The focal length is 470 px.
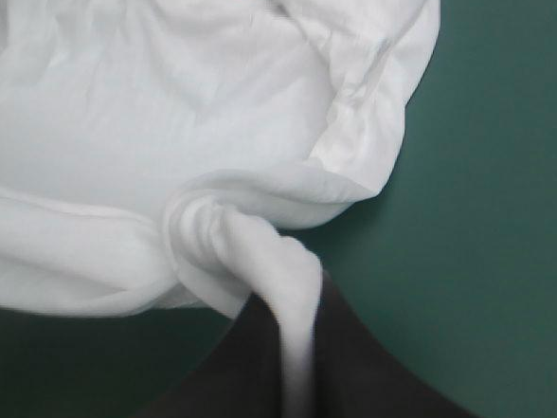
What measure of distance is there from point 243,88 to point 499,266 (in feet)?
0.768

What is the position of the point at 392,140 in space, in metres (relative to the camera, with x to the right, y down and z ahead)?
(0.087, -0.052, 0.353)

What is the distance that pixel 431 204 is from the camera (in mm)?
351

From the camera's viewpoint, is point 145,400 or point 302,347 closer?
point 302,347

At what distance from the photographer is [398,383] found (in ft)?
0.238

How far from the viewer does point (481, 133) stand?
1.163 ft

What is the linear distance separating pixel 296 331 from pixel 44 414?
341 mm

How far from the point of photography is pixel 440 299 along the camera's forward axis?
1.092 ft

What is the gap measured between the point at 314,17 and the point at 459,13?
0.397ft

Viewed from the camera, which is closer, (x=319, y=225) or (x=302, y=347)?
(x=302, y=347)

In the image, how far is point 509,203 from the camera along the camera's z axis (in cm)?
34.0

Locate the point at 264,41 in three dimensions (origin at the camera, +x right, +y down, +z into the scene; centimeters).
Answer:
(-1.1, -13.9, 38.2)

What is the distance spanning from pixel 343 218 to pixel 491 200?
0.108 meters

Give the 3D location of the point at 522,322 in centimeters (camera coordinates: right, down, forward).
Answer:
(16.4, 7.6, 32.0)

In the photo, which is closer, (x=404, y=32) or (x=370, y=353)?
(x=370, y=353)

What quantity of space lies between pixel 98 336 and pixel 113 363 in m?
0.024

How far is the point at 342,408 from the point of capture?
0.219 ft

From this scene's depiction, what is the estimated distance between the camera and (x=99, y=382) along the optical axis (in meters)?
0.358

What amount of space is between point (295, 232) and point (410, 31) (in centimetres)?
18.8

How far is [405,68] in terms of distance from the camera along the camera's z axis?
14.53 inches

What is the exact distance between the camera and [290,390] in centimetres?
9.5
